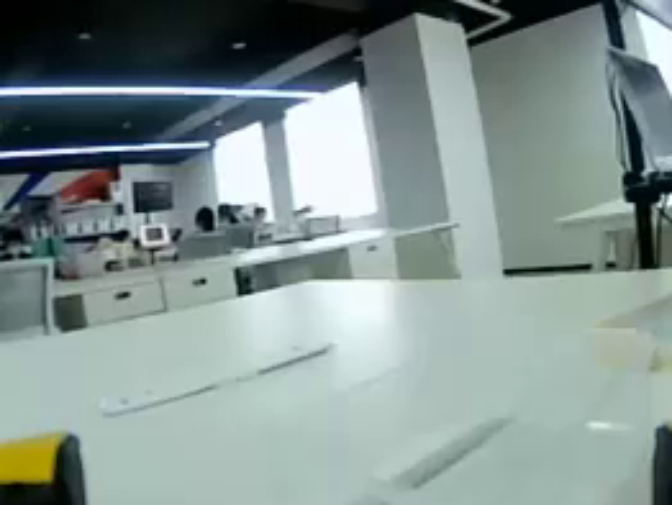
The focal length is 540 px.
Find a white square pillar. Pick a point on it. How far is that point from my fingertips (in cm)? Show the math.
Where the fingertips would meet: pixel (350, 397), depth: about 12.4 cm
White square pillar: pixel (419, 70), depth: about 481.8 cm
Forward = object depth - fingertip depth = 481.8 - 12.4 = 469.4 cm
Right of the fingertips: about 53.2 cm
Down from the fingertips: about -112.9 cm
Distance = sqrt(forward^2 + right^2 + down^2) = sqrt(469.4^2 + 53.2^2 + (-112.9)^2) = 485.7 cm
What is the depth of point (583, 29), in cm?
513.0
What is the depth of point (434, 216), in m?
4.768
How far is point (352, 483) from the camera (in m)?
0.305
